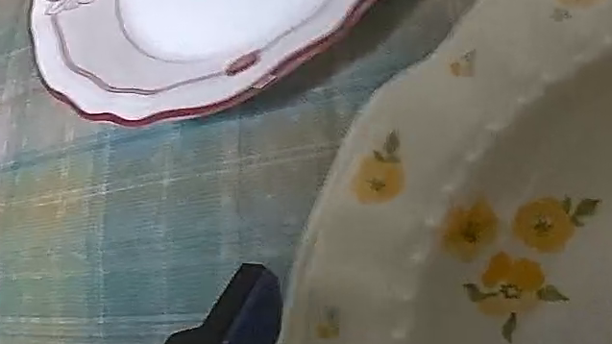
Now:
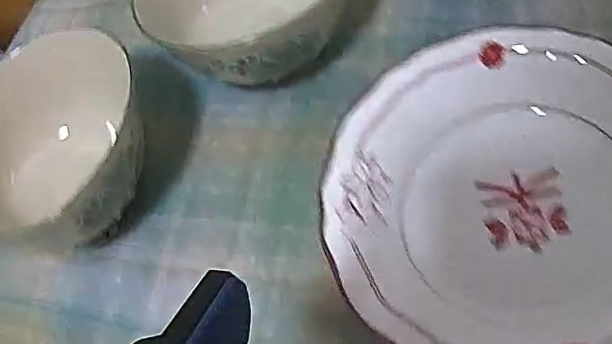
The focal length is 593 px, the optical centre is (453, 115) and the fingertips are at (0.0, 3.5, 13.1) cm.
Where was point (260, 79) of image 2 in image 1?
out of view
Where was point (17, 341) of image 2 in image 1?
out of view
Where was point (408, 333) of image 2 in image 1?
[83, 86]
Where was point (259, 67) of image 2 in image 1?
out of view
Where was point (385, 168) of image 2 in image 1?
out of view
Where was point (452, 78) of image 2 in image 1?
out of view
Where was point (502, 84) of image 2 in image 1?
out of view
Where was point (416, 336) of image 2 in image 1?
[89, 87]
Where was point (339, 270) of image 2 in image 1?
[36, 47]
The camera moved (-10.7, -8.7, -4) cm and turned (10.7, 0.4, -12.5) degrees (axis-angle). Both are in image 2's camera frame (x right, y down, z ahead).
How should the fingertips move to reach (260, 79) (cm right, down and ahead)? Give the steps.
Match in image 1: out of view, so can't triangulate
Depth ≈ 29.3 cm
Right of the camera ≈ -9.9 cm
Down from the camera ≈ -1.8 cm
From the fingertips = (right, down, depth) - fingertips = (-9.9, -1.8, 29.3) - (0.0, 3.5, 13.1) = (-9.9, -5.3, 16.2) cm
Between the fingers? no
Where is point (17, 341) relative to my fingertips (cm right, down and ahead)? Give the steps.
Match in image 1: out of view, so can't triangulate
Depth ≈ 23.6 cm
Right of the camera ≈ -23.3 cm
Down from the camera ≈ 12.1 cm
From the fingertips = (right, down, depth) - fingertips = (-23.3, 12.1, 23.6) - (0.0, 3.5, 13.1) = (-23.3, 8.6, 10.5) cm
Between the fingers? no
